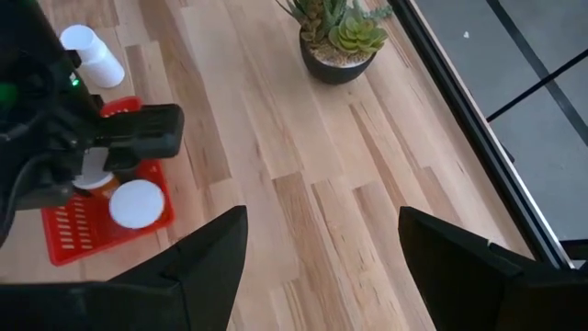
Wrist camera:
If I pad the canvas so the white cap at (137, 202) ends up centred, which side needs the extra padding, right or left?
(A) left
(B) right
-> (A) left
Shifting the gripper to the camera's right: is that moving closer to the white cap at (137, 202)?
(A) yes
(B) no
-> (B) no
